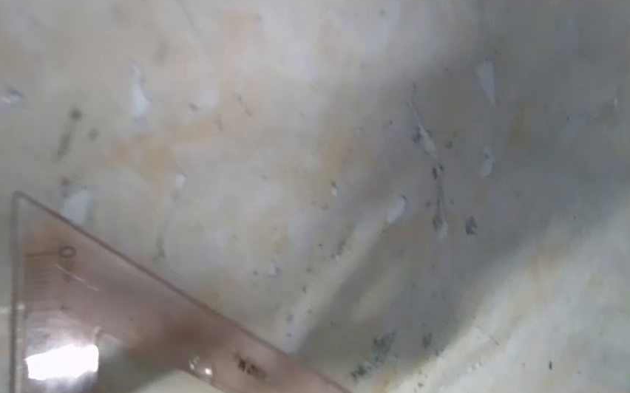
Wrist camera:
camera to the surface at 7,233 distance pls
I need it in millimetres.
I'd estimate 79 millimetres.
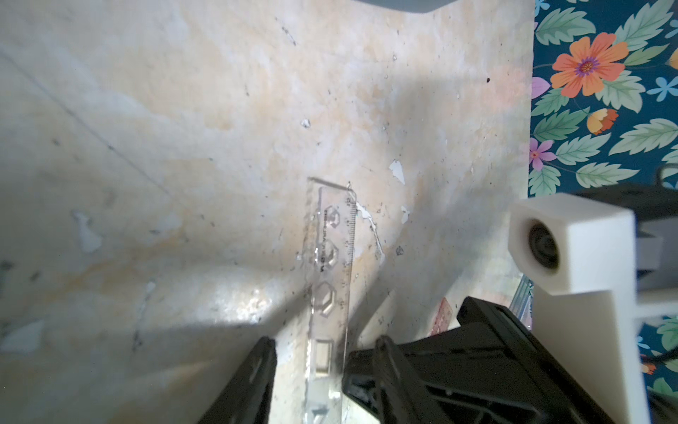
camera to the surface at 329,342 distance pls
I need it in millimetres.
I'd estimate 108 millimetres.
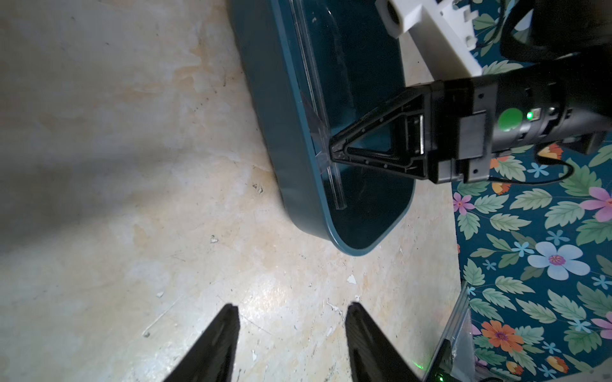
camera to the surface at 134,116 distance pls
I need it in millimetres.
I'd estimate 136 millimetres.
